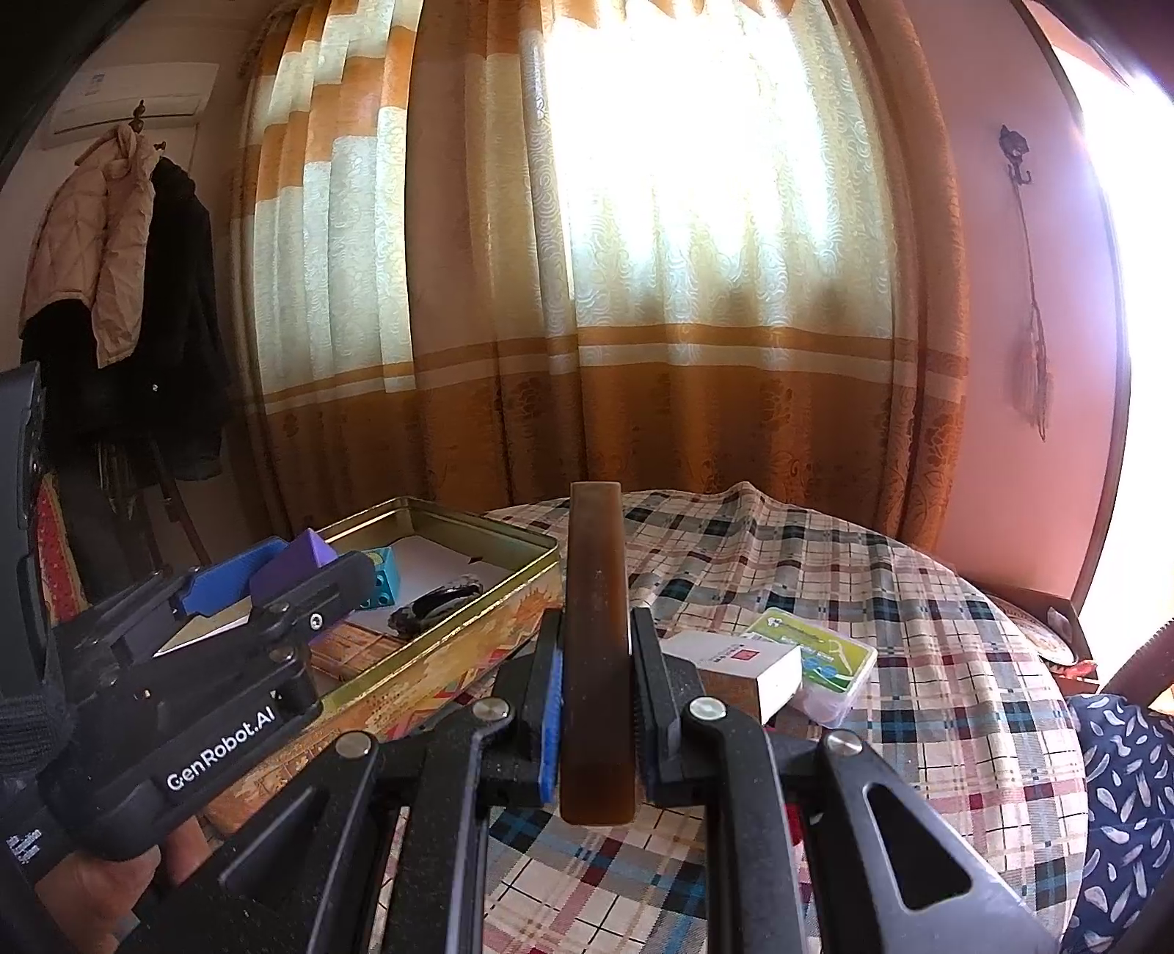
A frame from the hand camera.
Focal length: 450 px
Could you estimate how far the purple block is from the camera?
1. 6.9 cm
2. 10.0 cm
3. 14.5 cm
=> 3. 14.5 cm
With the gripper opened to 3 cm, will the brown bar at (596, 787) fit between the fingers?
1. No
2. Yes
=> 2. Yes
